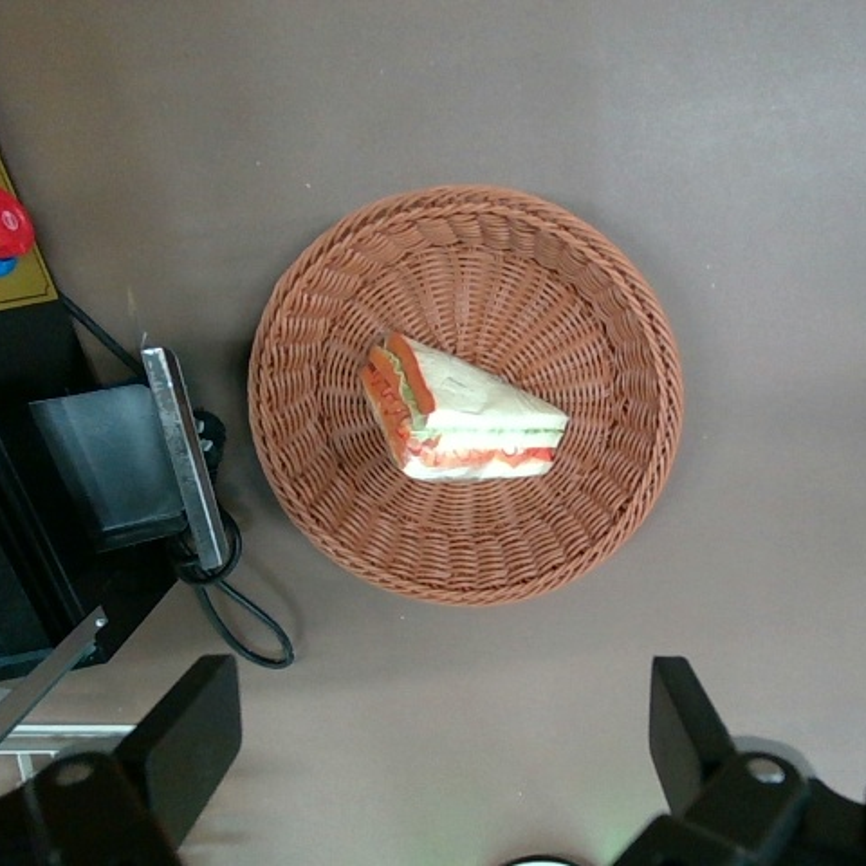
> Determine the left-right offset of the basket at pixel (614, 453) from the fingertips. Give it in m. Digits only. Use signs: + is right.
0.097
> Project the fingertip-to-sandwich vector onto the approach axis: how long is it? Give it in m. Digits only.
0.253
> Forward distance along the gripper's axis, fingertips to the basket? Give it in m. Digits only.
0.358
